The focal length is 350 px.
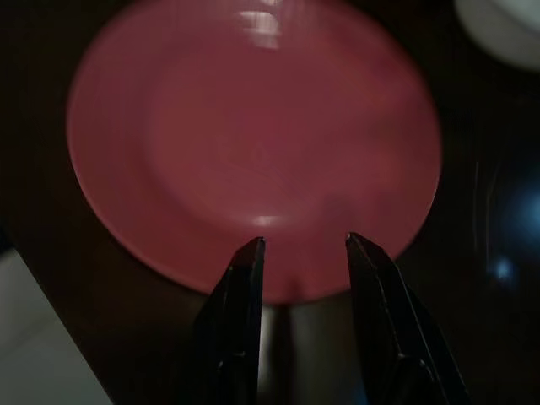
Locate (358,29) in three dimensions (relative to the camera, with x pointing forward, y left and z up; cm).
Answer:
(22.9, -5.4, 11.4)

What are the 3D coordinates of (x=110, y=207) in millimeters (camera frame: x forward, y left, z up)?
(158, 75, -3)

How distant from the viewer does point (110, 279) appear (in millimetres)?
165

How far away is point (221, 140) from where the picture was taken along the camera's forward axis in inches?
7.79

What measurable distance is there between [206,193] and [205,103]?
57 mm

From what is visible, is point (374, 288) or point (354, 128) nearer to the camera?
point (374, 288)

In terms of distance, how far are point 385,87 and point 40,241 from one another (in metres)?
0.214

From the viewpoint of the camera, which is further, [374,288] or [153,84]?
[153,84]

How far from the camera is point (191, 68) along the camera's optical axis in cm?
20.7

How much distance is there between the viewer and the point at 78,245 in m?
0.169

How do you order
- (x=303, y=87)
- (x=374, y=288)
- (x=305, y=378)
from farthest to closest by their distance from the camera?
1. (x=303, y=87)
2. (x=305, y=378)
3. (x=374, y=288)

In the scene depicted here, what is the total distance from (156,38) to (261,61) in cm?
6.4

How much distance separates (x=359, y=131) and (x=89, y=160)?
0.493ft

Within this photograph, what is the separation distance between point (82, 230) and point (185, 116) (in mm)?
82

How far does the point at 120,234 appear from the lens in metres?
0.153

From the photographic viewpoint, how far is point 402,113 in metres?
0.215

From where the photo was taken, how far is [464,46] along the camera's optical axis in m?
0.268

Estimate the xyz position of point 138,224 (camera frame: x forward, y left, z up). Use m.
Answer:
(0.160, 0.063, -0.010)

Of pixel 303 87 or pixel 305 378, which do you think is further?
pixel 303 87

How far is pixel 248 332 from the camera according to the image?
7.4 centimetres

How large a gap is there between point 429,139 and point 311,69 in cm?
8.6

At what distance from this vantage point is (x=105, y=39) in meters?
0.190

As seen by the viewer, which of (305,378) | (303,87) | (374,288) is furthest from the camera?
(303,87)
